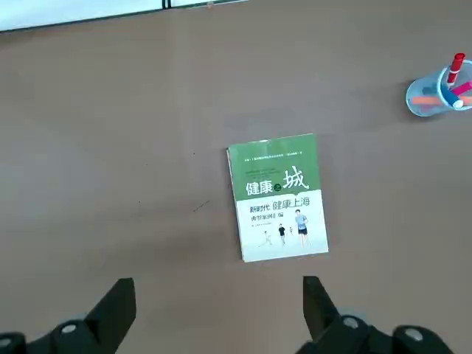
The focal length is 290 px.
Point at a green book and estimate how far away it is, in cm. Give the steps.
Position in the image: (278, 196)
Opposite edges: (270, 139), (286, 256)
Size in the image = √((286 − 270)² + (256 − 139)²) = 118 px
True size ≈ 23.9 cm
Depth = focal length × true size ÷ size in the image = 290 × 23.9 ÷ 118 = 58.7 cm
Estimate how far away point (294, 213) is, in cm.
57.6
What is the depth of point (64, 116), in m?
0.599
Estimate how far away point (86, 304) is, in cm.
61.8
